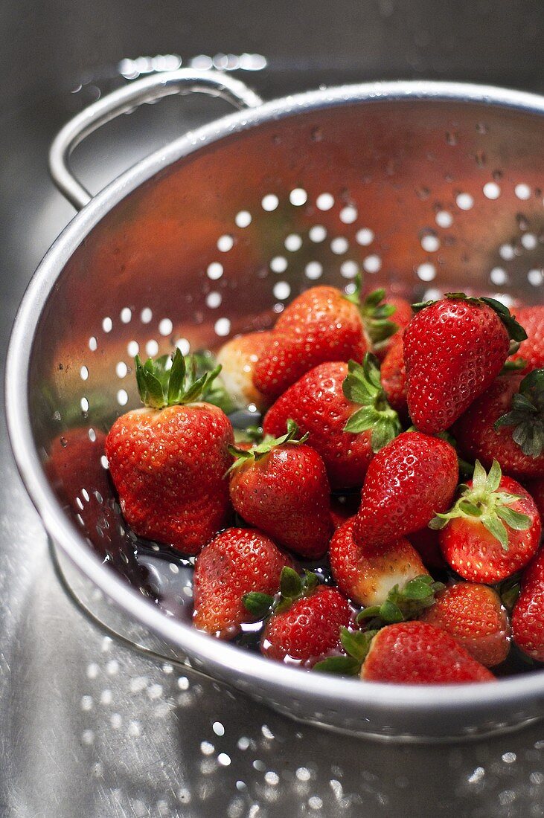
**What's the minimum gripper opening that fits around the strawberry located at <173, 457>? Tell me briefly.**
Width-wise, the strawberry located at <173, 457> comes in at 0.033 meters.

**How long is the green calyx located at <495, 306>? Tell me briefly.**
Tip to tip, the green calyx located at <495, 306> measures about 0.031 meters.

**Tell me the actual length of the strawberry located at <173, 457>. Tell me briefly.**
The true length of the strawberry located at <173, 457>, not its pixel size, is 0.053 meters.

